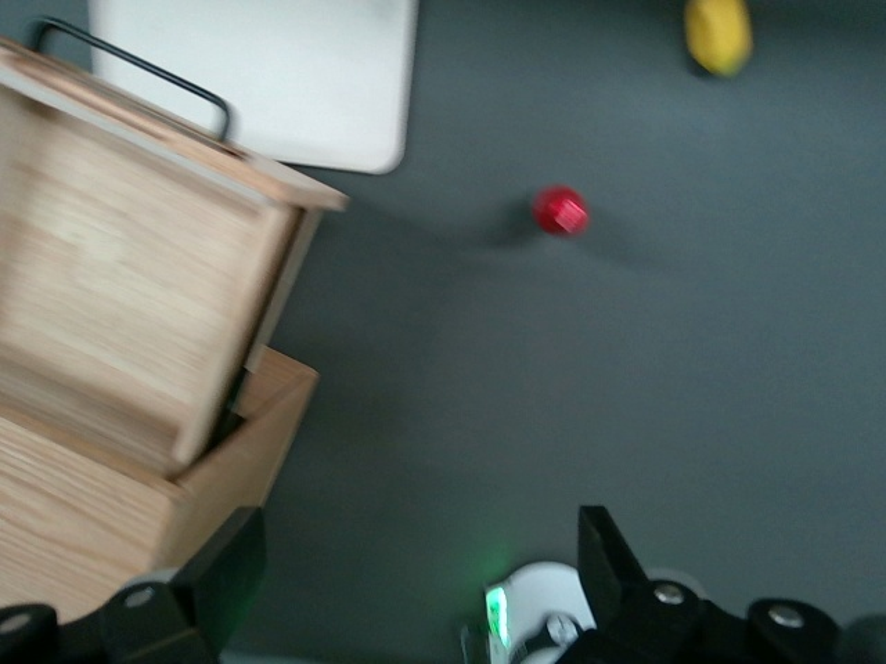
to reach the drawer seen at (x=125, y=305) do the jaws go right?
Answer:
Nope.
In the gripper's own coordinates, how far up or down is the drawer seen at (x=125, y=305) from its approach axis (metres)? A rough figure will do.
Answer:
0.04 m up.
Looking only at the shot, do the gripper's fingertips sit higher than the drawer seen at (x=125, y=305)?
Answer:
Nope.
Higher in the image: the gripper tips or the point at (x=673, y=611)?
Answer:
The gripper tips.
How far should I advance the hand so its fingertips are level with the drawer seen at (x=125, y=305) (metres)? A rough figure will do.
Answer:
0.28 m.
